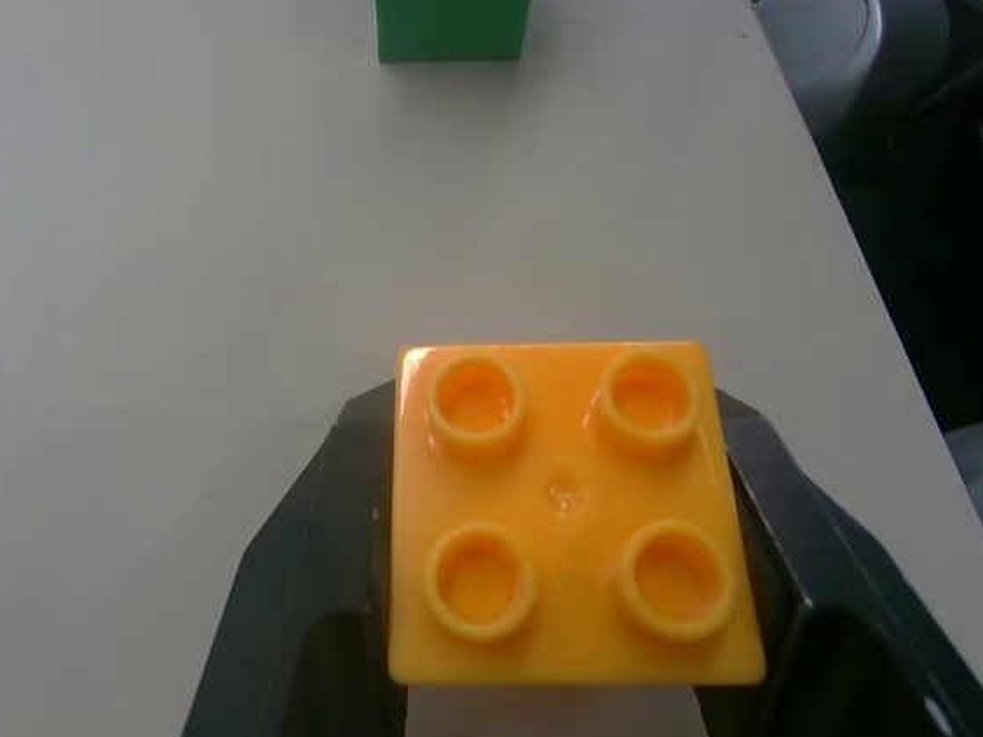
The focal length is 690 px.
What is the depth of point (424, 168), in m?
0.14
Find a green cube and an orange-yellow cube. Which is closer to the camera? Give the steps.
Green cube: at (424, 21), depth ≈ 14.6 cm
Orange-yellow cube: at (567, 549), depth ≈ 6.6 cm
Comparison: 6.6 < 14.6
Closer: orange-yellow cube
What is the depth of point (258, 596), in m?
0.06
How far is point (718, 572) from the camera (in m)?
0.06
